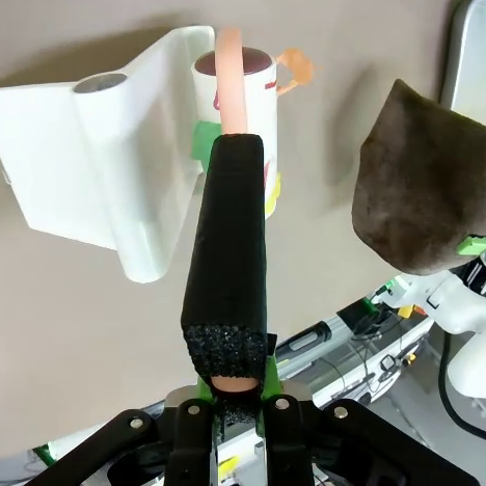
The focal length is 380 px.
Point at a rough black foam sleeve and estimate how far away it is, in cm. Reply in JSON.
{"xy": [223, 314], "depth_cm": 8.3}
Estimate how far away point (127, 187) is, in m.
0.163
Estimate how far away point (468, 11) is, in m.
0.263
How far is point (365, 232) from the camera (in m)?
0.336
